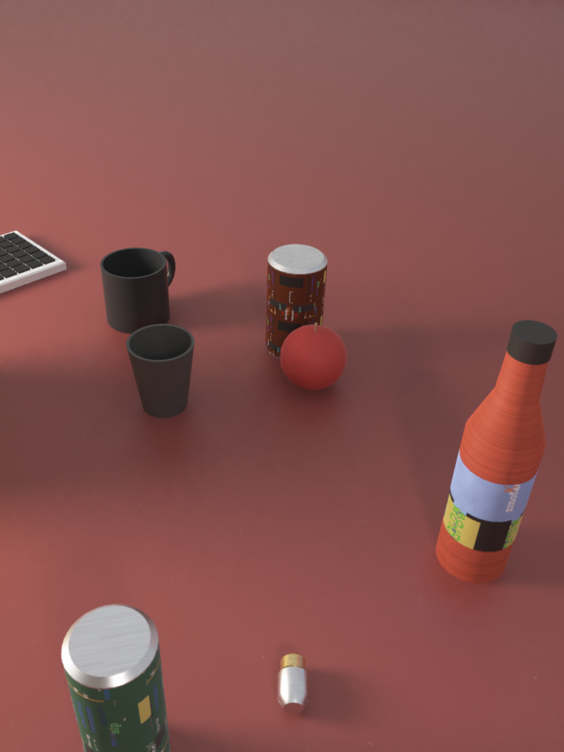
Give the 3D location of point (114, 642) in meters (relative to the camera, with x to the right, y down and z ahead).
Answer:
(-0.093, 0.148, 0.410)

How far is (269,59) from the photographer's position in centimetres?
197.3

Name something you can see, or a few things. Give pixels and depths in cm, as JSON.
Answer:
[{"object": "mug", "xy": [136, 293], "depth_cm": 86.5}]

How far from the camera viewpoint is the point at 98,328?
90.5 cm

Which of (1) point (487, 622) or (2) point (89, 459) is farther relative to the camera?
(2) point (89, 459)

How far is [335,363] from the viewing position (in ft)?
2.577

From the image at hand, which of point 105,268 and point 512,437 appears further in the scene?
point 105,268

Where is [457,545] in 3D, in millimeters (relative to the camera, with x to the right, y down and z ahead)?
(143, 138, 602)

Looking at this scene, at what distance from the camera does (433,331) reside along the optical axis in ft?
3.040

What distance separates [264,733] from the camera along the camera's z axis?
509mm

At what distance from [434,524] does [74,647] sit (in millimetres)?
363

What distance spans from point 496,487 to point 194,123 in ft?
3.962

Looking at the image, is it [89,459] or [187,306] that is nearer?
[89,459]

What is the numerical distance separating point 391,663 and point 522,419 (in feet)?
0.679

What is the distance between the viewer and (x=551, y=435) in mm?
774

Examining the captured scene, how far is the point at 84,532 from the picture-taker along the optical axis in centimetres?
64.6

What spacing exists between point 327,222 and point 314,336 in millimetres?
438

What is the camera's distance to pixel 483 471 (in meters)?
0.549
